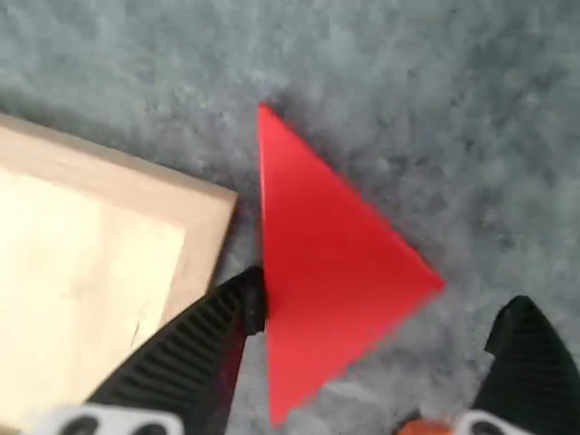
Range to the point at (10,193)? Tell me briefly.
That's 11.9cm.

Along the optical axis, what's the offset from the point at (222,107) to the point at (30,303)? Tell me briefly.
Something like 2.1cm.

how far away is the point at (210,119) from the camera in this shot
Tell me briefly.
That's 11.1cm.

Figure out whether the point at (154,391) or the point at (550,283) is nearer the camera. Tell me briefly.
The point at (154,391), by the look of it.

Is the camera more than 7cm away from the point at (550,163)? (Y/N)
Y

